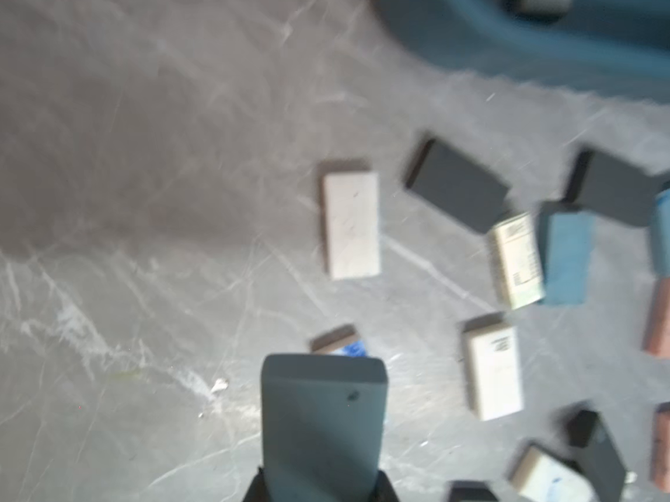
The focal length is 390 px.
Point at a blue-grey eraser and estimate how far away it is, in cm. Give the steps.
Position in the image: (565, 227)
Edges: (558, 304), (568, 209)
Size in pixels = sqrt((568 - 558)^2 + (304 - 209)^2) = 96 px
Physical size ≈ 4.5 cm
Depth = focal length * physical size / size in pixels = 390 * 4.5 / 96 = 18.3 cm
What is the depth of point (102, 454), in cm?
18.3
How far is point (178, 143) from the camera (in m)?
0.169
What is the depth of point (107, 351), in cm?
17.6
